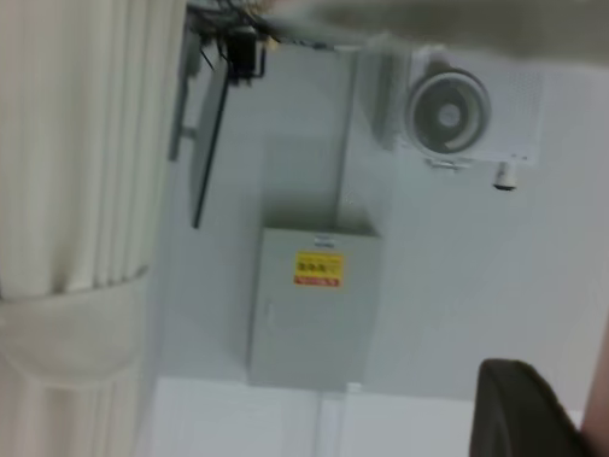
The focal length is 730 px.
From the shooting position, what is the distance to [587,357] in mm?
3601

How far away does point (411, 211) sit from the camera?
342.6 cm

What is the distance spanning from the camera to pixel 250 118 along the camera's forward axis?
3326mm

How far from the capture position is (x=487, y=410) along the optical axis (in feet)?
0.39

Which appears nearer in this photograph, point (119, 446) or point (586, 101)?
point (119, 446)

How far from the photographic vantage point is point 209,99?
5.847 feet

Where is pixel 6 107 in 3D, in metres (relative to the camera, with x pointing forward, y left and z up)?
(0.682, 0.281, 0.114)

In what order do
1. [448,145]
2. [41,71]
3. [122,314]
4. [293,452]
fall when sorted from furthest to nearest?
[293,452]
[448,145]
[122,314]
[41,71]

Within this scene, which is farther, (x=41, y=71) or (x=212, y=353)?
(x=212, y=353)

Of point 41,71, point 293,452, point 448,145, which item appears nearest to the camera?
point 41,71

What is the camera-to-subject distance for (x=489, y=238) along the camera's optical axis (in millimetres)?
3461

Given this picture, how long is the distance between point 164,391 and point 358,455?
39.48 inches

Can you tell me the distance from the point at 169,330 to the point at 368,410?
3.411 feet

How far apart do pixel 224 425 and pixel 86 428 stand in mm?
2939

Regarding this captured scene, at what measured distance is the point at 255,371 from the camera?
3525 millimetres

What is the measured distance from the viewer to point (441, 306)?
11.542 feet

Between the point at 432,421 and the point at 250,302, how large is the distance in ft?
3.50

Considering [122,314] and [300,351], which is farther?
[300,351]

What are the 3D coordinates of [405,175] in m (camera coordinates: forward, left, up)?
(3.394, -0.465, 0.245)

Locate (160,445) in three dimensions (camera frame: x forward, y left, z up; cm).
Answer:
(361.8, 70.6, -106.8)

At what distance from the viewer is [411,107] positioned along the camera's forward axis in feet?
10.31

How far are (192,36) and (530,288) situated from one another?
2.17 metres

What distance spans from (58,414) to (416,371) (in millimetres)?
2979
